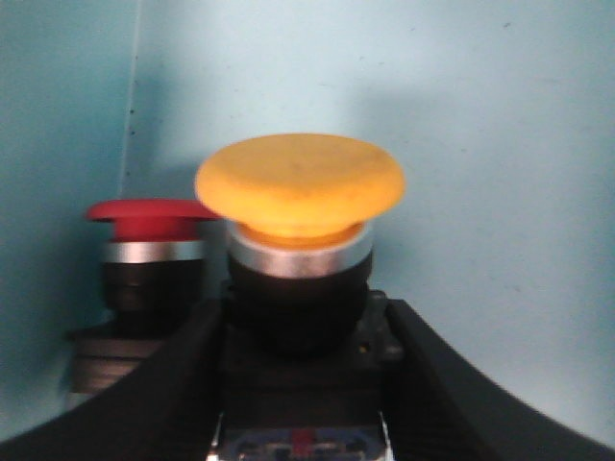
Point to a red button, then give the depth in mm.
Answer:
[149, 252], 131 mm

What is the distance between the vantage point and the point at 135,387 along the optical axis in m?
0.075

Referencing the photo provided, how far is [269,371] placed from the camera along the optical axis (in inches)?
3.85

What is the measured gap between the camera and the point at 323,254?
0.309 feet

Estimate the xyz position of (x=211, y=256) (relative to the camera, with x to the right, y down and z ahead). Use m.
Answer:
(-0.032, 0.013, 0.163)

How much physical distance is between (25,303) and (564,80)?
0.186 metres

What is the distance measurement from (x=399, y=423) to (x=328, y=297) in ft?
0.098

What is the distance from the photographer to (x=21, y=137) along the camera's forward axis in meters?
0.125

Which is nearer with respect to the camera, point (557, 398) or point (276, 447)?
point (276, 447)

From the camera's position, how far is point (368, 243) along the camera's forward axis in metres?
0.103

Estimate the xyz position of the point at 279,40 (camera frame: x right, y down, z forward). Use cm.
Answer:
(-0.9, -6.7, 17.9)

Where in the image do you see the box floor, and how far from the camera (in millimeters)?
[480,144], 169 millimeters

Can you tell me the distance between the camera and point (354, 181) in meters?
0.099

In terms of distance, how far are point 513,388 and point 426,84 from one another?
0.110 m

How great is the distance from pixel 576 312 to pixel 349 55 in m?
0.120

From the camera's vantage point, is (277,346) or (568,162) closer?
(277,346)

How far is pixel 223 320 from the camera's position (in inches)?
4.05

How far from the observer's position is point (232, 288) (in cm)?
10.9

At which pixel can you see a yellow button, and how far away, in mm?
(300, 187), 94 mm

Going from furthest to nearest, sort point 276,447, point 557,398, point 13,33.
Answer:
point 557,398, point 13,33, point 276,447
